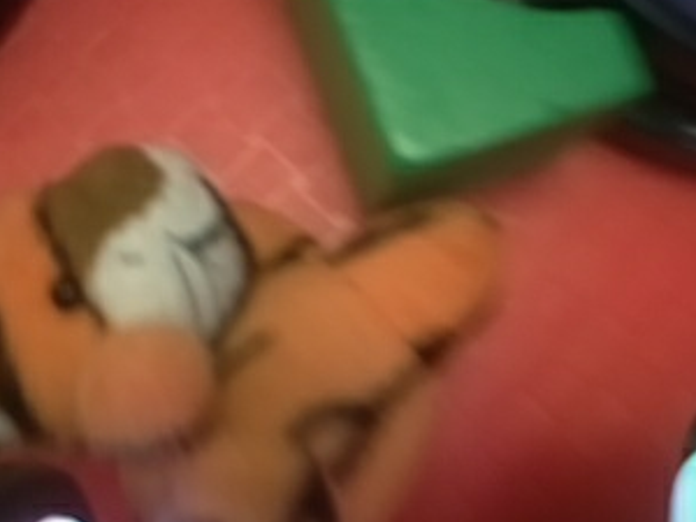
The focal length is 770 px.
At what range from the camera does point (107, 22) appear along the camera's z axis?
4.22 inches

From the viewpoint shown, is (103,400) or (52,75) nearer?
(103,400)

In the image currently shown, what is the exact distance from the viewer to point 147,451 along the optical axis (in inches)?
2.58

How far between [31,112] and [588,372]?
8.5 centimetres

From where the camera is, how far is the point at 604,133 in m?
0.11

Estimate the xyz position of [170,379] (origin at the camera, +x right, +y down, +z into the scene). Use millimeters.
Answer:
(-15, 10, 67)

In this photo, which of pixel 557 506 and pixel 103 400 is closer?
pixel 103 400

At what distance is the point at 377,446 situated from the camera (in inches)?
2.95

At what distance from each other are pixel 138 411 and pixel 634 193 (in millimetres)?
77

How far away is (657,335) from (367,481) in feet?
0.18

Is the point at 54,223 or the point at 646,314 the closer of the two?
the point at 54,223

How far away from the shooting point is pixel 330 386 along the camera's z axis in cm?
7.4

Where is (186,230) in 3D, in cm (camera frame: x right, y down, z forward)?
(-1.5, -0.3, 7.3)

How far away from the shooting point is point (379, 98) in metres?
0.08

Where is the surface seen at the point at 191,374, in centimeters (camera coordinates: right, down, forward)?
(-1.4, 1.0, 6.8)

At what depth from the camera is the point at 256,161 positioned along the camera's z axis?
106mm

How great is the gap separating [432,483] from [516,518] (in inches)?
0.49

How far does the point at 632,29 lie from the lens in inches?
3.30

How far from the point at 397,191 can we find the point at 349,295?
0.01m

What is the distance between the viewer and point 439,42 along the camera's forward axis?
7.8 cm

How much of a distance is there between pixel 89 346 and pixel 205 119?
4.5 centimetres
